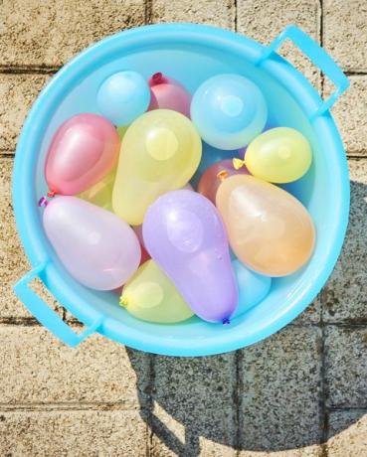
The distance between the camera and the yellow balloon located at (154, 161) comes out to 1.056 m.
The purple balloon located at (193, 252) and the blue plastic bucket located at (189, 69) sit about 0.239 m from each other.
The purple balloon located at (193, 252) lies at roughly 1.046 m from the camera.
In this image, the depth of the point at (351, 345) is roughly 1.233 m.
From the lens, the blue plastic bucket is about 1.137 m away.
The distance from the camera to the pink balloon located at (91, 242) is 1.045 m.
